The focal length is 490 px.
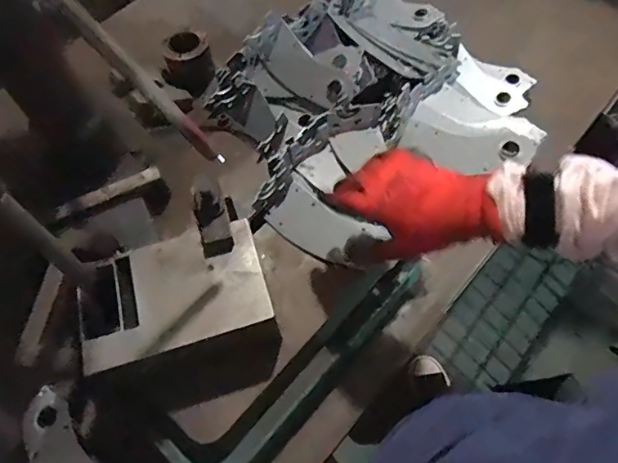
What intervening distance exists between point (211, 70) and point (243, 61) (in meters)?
0.074

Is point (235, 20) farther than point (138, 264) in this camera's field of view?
Yes

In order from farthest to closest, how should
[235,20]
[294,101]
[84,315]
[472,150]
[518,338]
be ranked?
1. [518,338]
2. [235,20]
3. [294,101]
4. [472,150]
5. [84,315]

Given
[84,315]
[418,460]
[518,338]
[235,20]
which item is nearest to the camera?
[418,460]

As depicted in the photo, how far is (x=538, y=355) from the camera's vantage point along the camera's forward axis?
53.40 inches

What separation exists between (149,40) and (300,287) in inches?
24.31

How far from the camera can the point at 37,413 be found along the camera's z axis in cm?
55.0

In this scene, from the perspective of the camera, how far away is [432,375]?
124.1cm

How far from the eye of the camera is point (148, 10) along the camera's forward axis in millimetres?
900

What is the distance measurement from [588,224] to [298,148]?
1.165ft

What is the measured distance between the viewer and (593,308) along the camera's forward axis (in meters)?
1.273

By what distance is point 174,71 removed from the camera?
30.11 inches

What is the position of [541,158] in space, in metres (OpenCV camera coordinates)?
(0.504, -0.158, 1.058)

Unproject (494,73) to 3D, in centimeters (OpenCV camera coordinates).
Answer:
(29.0, -24.6, 76.1)

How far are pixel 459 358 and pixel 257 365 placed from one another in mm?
924

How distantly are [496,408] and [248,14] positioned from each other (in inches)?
32.15

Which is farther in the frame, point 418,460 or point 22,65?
point 22,65

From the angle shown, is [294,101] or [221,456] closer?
[221,456]

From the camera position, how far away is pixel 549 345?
4.400ft

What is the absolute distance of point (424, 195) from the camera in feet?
1.367

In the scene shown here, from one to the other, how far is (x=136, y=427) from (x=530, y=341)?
3.778ft

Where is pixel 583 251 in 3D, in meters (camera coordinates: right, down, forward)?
(0.206, 0.015, 0.365)

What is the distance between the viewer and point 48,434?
0.536m
